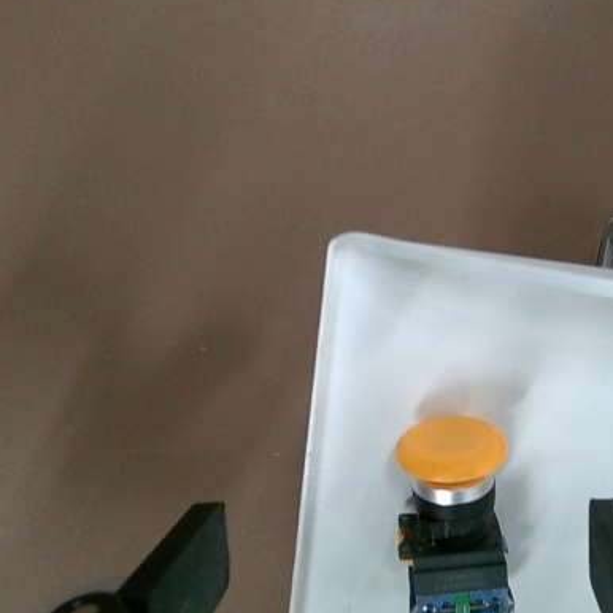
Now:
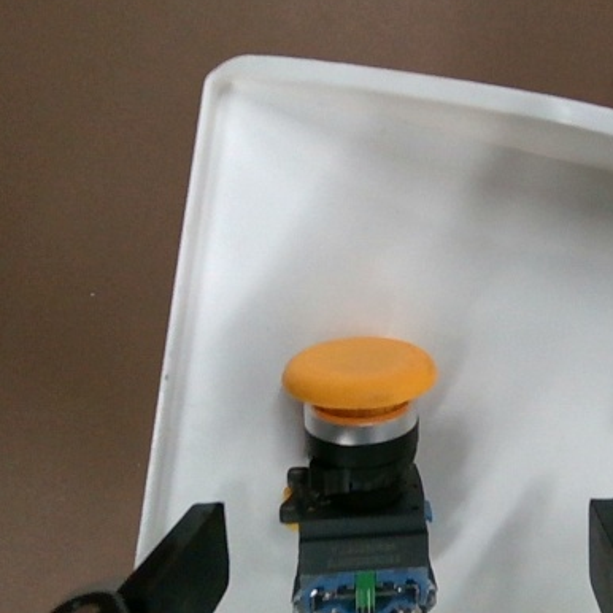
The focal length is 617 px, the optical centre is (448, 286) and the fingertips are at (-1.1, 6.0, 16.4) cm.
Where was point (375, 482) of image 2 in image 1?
[466, 529]
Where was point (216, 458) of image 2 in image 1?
[346, 510]
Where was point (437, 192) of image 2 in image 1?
[500, 306]
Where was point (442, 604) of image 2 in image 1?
[519, 612]
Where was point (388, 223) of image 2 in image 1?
[463, 331]
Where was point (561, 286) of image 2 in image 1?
[599, 367]
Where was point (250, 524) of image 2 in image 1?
[371, 556]
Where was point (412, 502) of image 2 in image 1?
[493, 541]
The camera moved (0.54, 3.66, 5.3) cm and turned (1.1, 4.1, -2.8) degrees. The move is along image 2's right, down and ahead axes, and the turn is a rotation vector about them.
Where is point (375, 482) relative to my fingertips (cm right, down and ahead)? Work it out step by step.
In image 1: (466, 529)
Lens distortion: small
Without the rotation = (466, 529) rotated by (-1.1, -4.1, 2.8) degrees = (410, 543)
Shift in y = 543 - 482 = 61 px
Pixels from centre = 543 - 286 = 257 px
Depth = (focal length × move down - pixels from centre × move ahead) / shift = (617 × 3.66 - 257 × 5.3) / 61 = (2258.22 - 1362.1) / 61 = 896.12 / 61 = 14.7 cm
Right of the camera = (x - centre x) × depth / focal length = (375 - 448) × 14.7 / 617 = -1.7 cm
Down from the camera = (y - centre y) × depth / focal length = (482 - 286) × 14.7 / 617 = 4.7 cm
Offset = (right, down, depth) - fingertips = (-1.7, 4.7, 14.7) - (-1.1, 6.0, 16.4) = (-0.6, -1.3, -1.7) cm
Between the fingers? maybe
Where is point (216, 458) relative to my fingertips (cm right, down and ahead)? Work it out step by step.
In image 1: (346, 510)
Lens distortion: small
Without the rotation = (346, 510) rotated by (-1.1, -4.1, 2.8) degrees = (288, 521)
Shift in x = 288 - 216 = 72 px
Pixels from centre = 288 - 448 = -160 px
Depth = (focal length × move right - pixels from centre × move ahead) / shift = (617 × 0.54 - (-160) × 5.3) / 72 = (333.18 - (-848)) / 72 = 1181.18 / 72 = 16.4 cm
Right of the camera = (x - centre x) × depth / focal length = (216 - 448) × 16.4 / 617 = -6.2 cm
Down from the camera = (y - centre y) × depth / focal length = (458 - 286) × 16.4 / 617 = 4.6 cm
Offset = (right, down, depth) - fingertips = (-6.2, 4.6, 16.4) - (-1.1, 6.0, 16.4) = (-5.1, -1.4, 0.0) cm
Between the fingers? no
